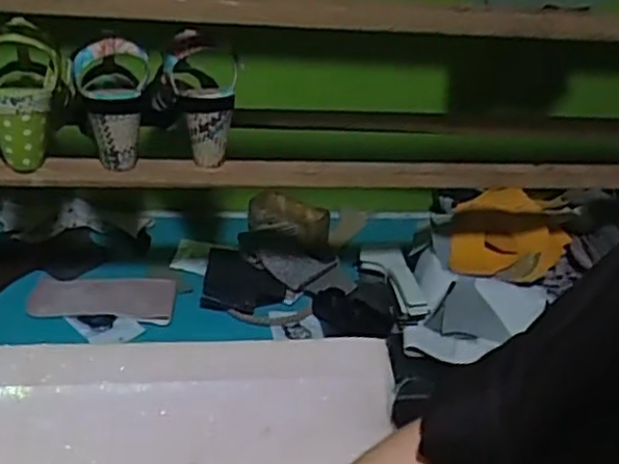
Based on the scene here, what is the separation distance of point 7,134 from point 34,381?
9.65 inches

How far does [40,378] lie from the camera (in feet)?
2.16

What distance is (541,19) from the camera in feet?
2.47

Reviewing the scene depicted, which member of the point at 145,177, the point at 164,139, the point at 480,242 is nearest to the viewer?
the point at 145,177

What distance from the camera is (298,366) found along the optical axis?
2.355 feet

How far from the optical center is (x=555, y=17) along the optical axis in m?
0.76

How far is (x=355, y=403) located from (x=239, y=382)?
0.12 metres

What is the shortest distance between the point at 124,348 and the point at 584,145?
722 millimetres

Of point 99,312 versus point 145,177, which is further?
point 99,312

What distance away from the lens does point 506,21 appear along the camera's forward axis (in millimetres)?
742

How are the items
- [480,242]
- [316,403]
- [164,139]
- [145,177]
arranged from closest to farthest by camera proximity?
1. [316,403]
2. [145,177]
3. [164,139]
4. [480,242]

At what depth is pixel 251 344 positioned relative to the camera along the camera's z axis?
730 mm

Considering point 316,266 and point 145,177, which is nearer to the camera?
point 145,177

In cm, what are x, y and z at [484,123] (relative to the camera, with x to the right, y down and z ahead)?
(25.2, -15.7, 103.9)

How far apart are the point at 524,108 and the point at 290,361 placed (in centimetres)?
59.7

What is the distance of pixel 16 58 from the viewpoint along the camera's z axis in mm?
802

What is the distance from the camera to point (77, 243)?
1.06 m

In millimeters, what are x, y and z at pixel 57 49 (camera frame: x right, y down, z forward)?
(-257, -186, 728)

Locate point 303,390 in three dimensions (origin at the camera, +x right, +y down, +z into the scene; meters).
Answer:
(-0.006, 0.155, 0.701)

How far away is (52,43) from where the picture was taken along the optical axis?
0.72m

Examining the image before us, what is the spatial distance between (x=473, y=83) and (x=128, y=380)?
27.67 inches

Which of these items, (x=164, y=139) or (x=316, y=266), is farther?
(x=316, y=266)

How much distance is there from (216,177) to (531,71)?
1.925ft
